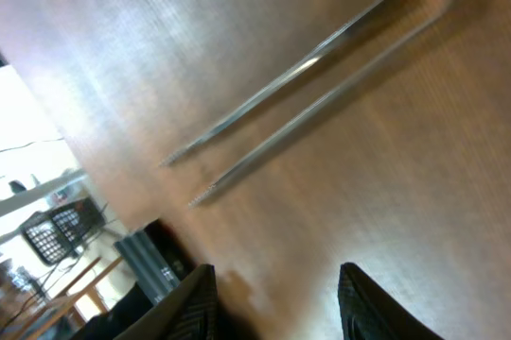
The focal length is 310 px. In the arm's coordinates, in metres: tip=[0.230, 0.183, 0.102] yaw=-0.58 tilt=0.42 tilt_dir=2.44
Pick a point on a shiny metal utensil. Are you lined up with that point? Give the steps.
Shiny metal utensil: pixel (372, 65)
Where the gripper would land: (353, 158)
Offset right in the image ≈ 0.004 m
Offset up in the image ≈ 0.055 m
Image right, in the arm's axes = (cos(yaw), sin(yaw)) = (cos(-0.58), sin(-0.58)) = (0.836, -0.548)
Image up, in the arm's axes = (-sin(yaw), cos(yaw)) = (0.548, 0.836)
Move = offset right × image right + offset up × image up = 0.004 × (0.836, -0.548) + 0.055 × (0.548, 0.836) = (0.033, 0.044) m
New position = tip + move = (0.230, 0.183) + (0.033, 0.044) = (0.263, 0.227) m
Distance to move = √(0.033² + 0.044²) = 0.055 m
Lined up (within 0.02 m)? 0.055 ≥ 0.02, so no
